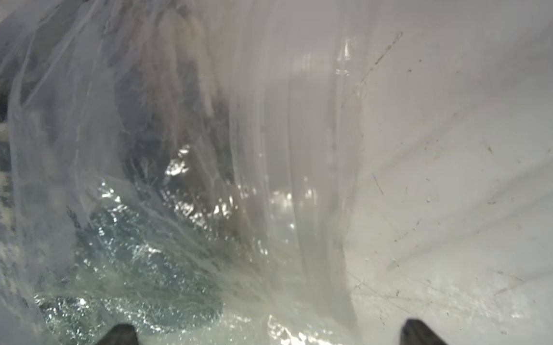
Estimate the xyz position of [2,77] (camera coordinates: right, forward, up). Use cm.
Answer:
(-18.7, 21.0, 6.1)

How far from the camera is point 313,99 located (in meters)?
0.226

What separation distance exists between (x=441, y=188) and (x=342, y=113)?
0.238 ft

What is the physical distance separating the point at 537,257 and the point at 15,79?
328 mm

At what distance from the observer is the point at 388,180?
20.8 centimetres

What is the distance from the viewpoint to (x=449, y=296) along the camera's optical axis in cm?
20.0

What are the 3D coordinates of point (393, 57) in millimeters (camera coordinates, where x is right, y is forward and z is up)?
(70, 194, 65)

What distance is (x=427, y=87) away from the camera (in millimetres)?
188

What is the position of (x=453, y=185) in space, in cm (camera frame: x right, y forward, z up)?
(10.0, 18.9, -0.7)

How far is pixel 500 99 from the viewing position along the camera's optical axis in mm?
170

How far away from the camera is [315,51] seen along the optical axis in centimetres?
22.0

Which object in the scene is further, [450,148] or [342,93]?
[342,93]

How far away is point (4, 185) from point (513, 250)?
0.309 metres

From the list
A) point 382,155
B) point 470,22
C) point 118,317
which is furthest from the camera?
point 118,317

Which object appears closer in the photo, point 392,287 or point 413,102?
point 413,102

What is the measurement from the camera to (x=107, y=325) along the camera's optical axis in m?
0.235

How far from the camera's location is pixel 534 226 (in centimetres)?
17.3

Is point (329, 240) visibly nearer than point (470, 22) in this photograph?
No

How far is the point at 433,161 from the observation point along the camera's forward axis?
7.57 inches

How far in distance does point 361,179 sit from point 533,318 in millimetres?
111

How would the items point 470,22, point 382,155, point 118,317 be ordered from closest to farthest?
1. point 470,22
2. point 382,155
3. point 118,317

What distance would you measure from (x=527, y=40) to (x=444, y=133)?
55mm

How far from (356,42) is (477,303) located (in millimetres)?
160
